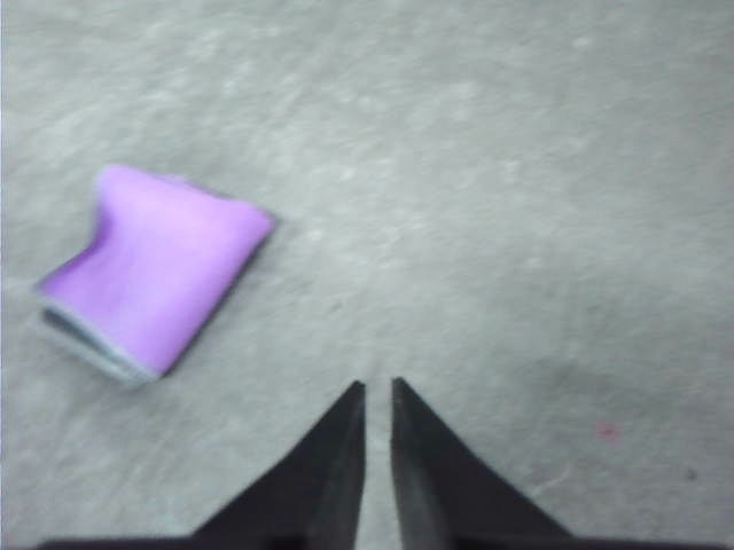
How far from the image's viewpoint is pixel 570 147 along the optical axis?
1.081ft

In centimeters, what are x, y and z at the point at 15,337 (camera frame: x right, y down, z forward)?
(-25.0, 4.4, 36.0)

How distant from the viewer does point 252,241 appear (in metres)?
0.34

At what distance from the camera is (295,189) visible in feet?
1.20

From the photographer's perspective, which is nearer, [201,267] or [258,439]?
[258,439]

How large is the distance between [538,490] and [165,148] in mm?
359

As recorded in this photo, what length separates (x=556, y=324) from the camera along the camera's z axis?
0.28 metres

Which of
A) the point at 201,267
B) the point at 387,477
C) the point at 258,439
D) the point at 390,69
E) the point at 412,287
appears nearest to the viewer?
the point at 387,477

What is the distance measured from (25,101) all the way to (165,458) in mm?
392

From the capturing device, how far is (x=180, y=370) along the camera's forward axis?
318mm

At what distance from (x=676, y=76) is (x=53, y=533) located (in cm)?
46.5

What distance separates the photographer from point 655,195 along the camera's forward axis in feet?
0.99

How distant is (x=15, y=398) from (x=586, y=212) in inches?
14.81

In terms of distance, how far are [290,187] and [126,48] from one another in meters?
0.26

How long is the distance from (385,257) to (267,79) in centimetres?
20.5

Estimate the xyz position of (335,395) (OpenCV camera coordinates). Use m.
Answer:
(-0.023, 0.068, 0.288)

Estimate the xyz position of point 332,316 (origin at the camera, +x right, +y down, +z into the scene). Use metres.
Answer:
(-0.027, 0.026, 0.311)

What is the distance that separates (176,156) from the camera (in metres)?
0.41

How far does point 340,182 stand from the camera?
1.174ft

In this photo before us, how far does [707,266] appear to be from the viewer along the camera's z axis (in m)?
0.28

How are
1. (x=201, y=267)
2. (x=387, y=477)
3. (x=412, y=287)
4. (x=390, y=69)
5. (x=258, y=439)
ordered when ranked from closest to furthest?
(x=387, y=477), (x=258, y=439), (x=412, y=287), (x=201, y=267), (x=390, y=69)

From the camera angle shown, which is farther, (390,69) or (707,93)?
(390,69)
